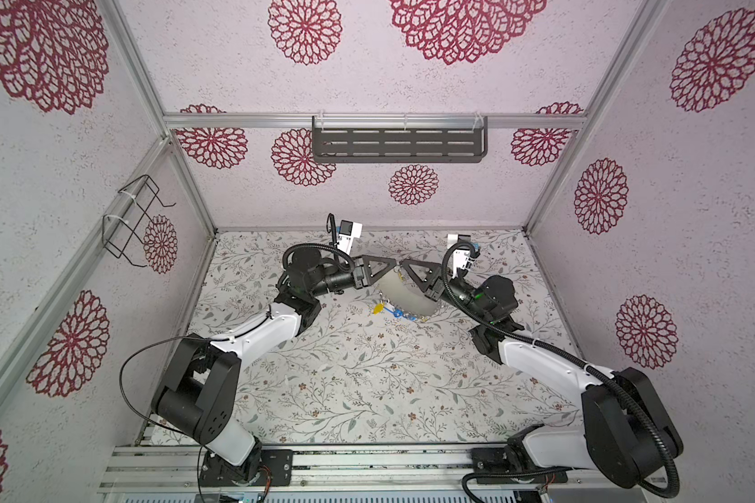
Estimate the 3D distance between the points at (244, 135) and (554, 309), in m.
1.069
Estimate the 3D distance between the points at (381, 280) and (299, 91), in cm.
56.9
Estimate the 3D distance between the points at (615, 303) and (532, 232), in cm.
44.6
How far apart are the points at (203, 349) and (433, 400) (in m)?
0.601
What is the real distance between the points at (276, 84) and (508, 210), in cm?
89.3
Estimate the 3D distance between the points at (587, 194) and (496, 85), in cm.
42.1
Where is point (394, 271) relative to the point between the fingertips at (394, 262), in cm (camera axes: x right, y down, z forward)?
0.1, 2.1, 0.4
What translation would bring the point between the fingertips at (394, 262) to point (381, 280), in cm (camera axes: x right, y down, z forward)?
-3.0, 3.9, -1.8
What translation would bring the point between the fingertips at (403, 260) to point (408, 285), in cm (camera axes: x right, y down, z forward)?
0.6, 5.2, -1.9
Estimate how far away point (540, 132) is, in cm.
100.1
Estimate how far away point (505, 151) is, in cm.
105.3
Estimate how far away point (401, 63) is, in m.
0.848
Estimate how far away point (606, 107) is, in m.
0.901
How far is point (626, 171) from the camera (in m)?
0.850
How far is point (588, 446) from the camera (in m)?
0.472
